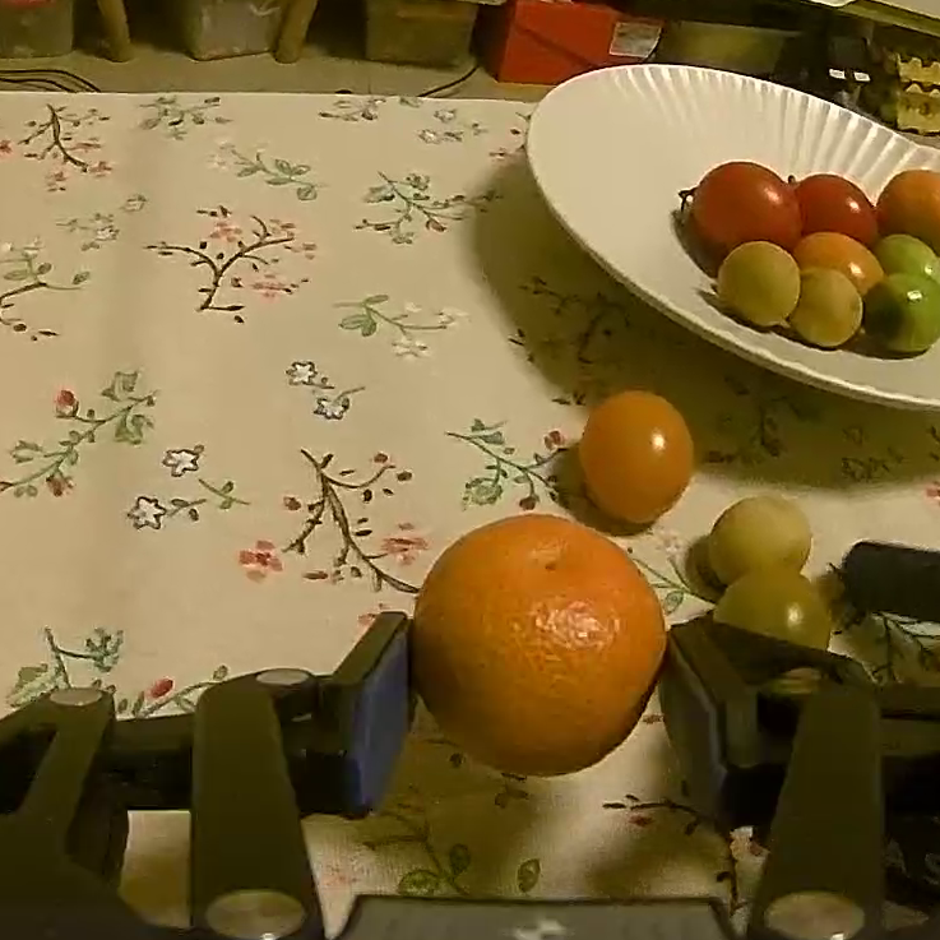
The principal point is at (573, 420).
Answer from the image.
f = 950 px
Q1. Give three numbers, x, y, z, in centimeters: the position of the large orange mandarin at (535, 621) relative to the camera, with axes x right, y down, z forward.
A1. [0.0, 2.8, 13.2]

